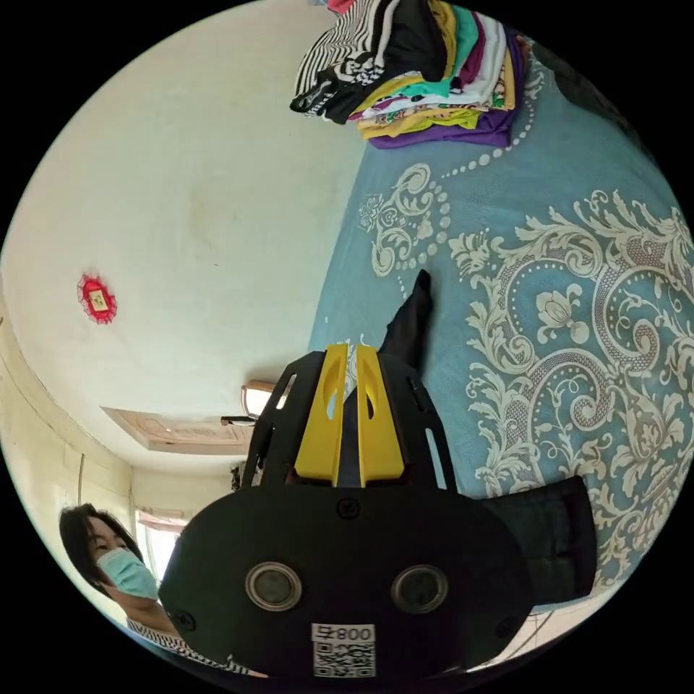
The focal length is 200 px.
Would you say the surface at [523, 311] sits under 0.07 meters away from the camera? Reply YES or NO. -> NO
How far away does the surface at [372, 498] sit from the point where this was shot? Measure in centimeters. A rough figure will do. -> 5 centimeters
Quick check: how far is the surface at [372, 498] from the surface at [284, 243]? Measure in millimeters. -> 562 millimeters
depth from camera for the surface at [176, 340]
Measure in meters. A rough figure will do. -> 0.56 meters
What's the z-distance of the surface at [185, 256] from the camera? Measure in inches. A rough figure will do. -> 16 inches
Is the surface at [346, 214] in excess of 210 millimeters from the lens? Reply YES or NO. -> YES
